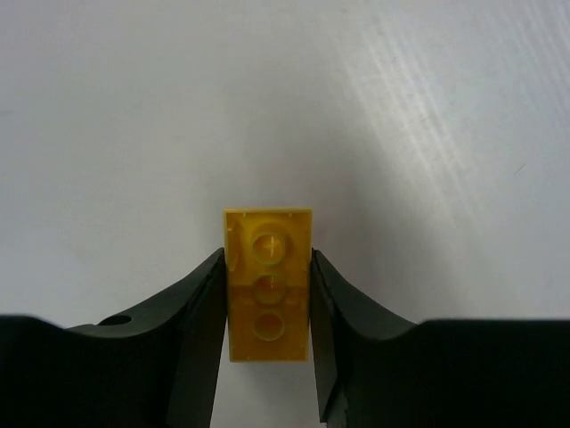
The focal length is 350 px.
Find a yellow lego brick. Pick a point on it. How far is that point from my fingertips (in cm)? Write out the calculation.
Where the fingertips would meet: pixel (270, 258), depth ≈ 14.9 cm
Yellow lego brick: pixel (268, 240), depth ≈ 13.0 cm
Ahead = object depth - fingertip depth = 13.0 - 14.9 = -1.9 cm
Right of the fingertips ≈ 0.0 cm
Down from the fingertips ≈ -0.9 cm
Total distance = √(ahead² + right² + down²) = √((-1.9)² + 0.0² + (-0.9)²) = 2.1 cm
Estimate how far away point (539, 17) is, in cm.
15.1
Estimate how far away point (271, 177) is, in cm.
19.2
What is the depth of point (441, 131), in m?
0.168
